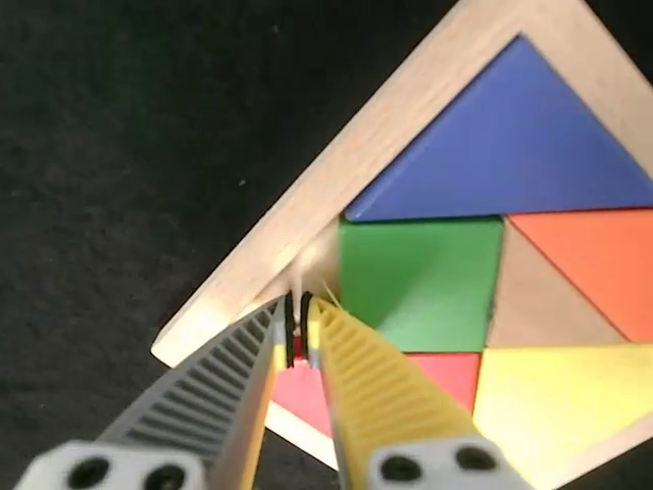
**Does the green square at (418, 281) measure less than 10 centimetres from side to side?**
yes

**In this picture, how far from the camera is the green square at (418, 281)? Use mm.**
Close to 125 millimetres.

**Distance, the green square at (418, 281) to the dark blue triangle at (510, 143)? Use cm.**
4.1 centimetres or so.

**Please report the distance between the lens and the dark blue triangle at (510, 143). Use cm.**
Looks like 10.6 centimetres.

